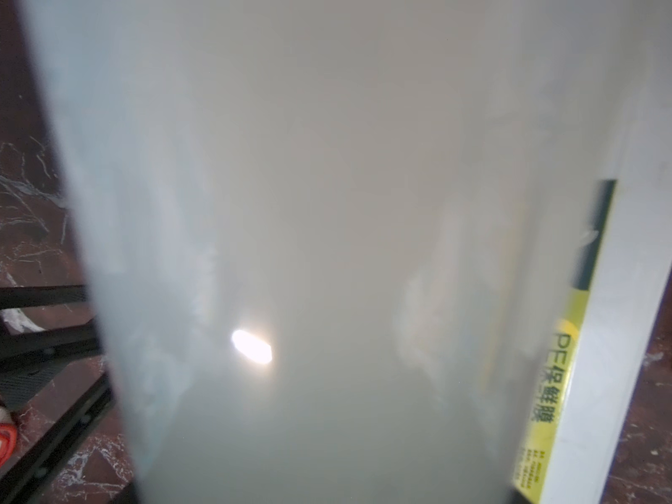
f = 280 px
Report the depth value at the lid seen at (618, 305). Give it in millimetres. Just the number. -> 115
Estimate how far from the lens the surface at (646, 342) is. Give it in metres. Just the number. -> 0.118
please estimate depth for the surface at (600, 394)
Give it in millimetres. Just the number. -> 126
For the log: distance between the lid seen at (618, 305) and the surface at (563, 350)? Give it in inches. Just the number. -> 1.0
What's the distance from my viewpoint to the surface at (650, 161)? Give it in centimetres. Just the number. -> 10.1
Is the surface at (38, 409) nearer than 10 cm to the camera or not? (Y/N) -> N
